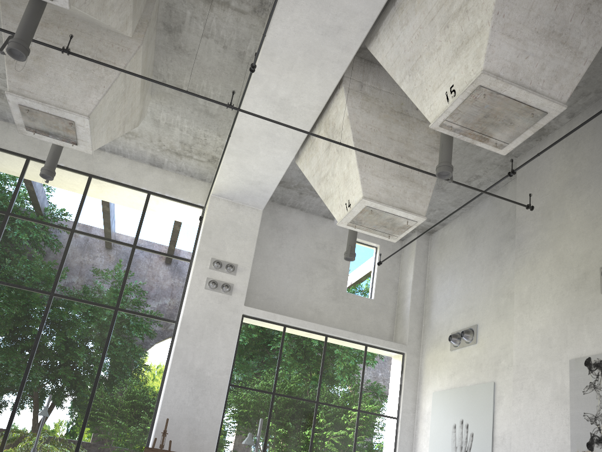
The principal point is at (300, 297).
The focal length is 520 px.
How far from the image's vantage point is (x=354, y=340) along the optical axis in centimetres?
1354

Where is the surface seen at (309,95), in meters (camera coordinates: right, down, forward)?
(0.15, -3.63, 9.29)

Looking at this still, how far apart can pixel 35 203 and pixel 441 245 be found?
22.6m

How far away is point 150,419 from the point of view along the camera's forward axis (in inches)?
980

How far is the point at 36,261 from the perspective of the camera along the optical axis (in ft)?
79.8

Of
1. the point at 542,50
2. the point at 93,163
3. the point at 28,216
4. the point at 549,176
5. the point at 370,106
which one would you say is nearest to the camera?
the point at 542,50

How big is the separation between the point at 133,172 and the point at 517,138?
1010 cm

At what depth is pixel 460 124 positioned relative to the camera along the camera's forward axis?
6607 mm

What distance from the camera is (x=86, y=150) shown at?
27.5 feet

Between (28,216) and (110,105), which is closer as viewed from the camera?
(110,105)

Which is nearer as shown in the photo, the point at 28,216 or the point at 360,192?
the point at 360,192

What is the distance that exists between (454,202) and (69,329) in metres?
18.0

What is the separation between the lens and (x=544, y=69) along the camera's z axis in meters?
5.91

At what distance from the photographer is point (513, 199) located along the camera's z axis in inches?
463

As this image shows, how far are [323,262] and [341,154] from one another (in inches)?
227

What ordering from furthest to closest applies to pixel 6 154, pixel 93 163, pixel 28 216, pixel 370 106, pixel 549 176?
1. pixel 28 216
2. pixel 6 154
3. pixel 93 163
4. pixel 549 176
5. pixel 370 106

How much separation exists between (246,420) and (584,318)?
2046 centimetres

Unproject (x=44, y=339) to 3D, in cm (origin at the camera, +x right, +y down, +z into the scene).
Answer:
(-1110, 179, 2240)

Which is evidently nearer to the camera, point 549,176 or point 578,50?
point 578,50

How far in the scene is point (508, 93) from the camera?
6001 mm

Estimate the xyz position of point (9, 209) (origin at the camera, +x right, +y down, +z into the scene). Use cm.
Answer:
(-699, -211, 1240)

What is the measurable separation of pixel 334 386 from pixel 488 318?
2150cm

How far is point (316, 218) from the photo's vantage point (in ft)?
49.3
